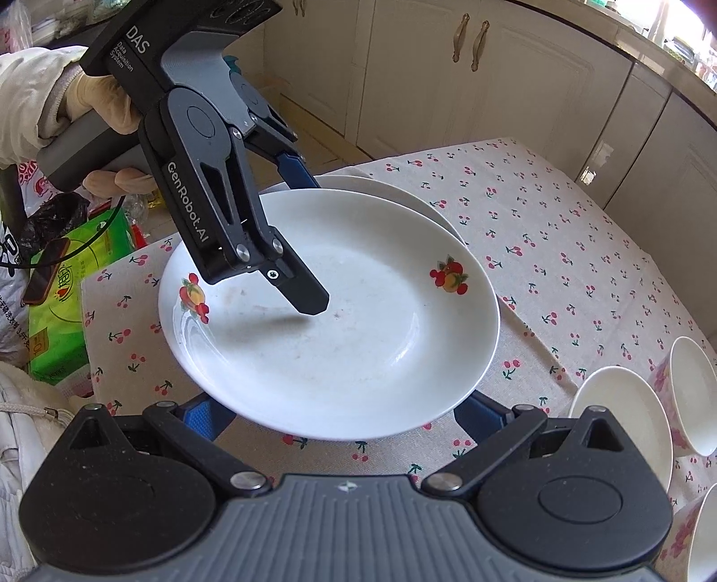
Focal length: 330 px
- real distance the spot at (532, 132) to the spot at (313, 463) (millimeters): 768
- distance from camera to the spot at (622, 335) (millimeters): 242
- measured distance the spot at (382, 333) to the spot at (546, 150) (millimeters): 700
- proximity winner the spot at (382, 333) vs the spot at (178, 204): spot at (178, 204)
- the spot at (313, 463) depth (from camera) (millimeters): 175
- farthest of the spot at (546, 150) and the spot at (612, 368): spot at (546, 150)
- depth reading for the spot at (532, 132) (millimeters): 590
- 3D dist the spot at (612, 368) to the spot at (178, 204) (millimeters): 248
